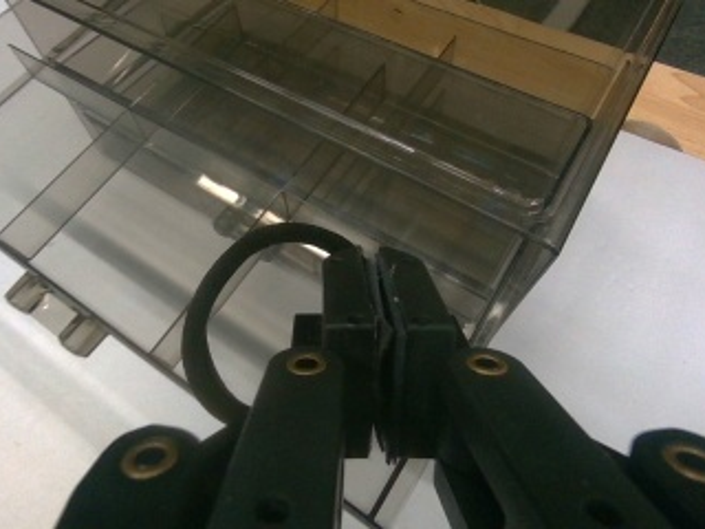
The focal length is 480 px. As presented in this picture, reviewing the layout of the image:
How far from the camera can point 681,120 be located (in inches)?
12.59

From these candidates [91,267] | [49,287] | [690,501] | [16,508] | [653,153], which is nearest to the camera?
[690,501]

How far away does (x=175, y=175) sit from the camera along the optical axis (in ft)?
0.870

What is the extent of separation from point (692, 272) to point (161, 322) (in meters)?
0.259

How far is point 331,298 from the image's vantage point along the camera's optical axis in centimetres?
8.8

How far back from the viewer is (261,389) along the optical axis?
0.068m

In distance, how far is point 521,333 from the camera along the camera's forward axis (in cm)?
22.6

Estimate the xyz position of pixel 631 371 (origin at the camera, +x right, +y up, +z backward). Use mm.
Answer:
(123, -47, -219)

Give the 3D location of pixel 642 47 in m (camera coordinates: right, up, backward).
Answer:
(0.097, 0.073, -0.167)

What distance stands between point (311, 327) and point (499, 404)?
0.134 ft

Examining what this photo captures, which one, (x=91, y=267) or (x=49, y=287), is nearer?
(x=49, y=287)

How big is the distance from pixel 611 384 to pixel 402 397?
174 mm

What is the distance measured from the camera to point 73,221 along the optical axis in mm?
251

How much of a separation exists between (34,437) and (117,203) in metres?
0.124

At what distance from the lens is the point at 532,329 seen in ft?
0.746

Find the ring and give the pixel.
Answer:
(203, 331)

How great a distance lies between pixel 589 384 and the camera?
8.49 inches

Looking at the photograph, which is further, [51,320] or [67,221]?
[67,221]
